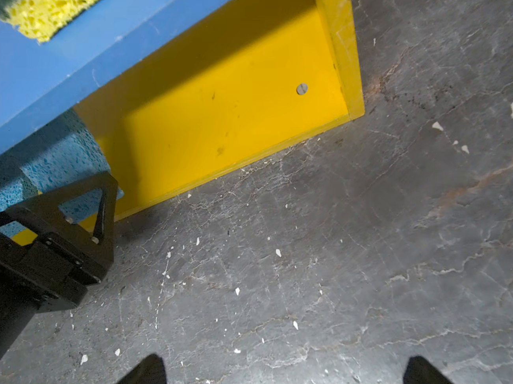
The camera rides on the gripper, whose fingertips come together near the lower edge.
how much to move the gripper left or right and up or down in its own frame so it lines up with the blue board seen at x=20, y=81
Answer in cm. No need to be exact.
14 left; 9 up
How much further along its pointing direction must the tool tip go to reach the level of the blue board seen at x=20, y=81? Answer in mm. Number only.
84
